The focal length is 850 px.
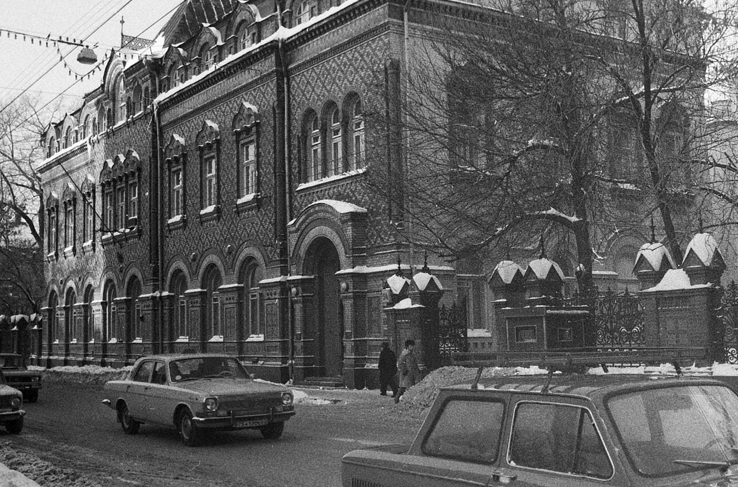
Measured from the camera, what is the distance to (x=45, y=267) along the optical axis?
45814 mm

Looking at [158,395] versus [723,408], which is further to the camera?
[158,395]

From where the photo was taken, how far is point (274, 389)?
13.2 metres

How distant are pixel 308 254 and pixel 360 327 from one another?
124 inches

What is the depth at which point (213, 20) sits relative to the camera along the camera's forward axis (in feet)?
114

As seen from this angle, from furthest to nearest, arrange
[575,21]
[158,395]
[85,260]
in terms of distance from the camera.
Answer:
[85,260] > [575,21] > [158,395]

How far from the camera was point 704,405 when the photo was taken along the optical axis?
15.0ft

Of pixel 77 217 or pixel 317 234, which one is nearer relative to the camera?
pixel 317 234

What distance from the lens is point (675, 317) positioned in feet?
51.4

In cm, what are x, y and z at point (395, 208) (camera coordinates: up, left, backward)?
(85, -64, -2059)

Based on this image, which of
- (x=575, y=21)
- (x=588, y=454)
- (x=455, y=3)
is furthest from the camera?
(x=455, y=3)

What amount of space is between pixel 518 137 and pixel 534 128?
1.92ft

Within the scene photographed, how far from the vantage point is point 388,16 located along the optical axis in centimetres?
2190

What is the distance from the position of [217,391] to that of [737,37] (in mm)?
12720

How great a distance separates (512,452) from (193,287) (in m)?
27.0

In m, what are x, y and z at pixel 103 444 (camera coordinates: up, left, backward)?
(-3.14, 4.15, -13.11)

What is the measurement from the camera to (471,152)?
60.7 feet

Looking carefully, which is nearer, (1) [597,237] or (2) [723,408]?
(2) [723,408]

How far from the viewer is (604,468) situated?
4216 millimetres

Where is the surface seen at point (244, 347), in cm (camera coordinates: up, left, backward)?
(-339, 408, -2757)

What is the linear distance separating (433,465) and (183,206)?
92.6 feet

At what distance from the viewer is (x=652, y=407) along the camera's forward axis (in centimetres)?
446

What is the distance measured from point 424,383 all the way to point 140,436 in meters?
6.22
